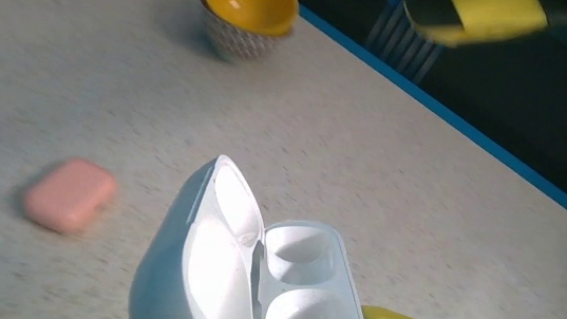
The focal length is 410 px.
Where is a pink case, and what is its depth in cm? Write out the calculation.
Pixel: (68, 195)
Edge pixels: (40, 224), (99, 166)
Apparent size = sqrt((99 - 40)**2 + (224 - 166)**2) = 83 px
Real size ~ 5.7 cm
Distance from the camera = focal length * real size / apparent size = 410 * 5.7 / 83 = 28.2 cm
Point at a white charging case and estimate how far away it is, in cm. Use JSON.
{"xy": [237, 301], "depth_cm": 6.3}
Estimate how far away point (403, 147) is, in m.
0.544
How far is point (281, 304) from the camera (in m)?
0.072
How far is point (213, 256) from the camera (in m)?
0.063
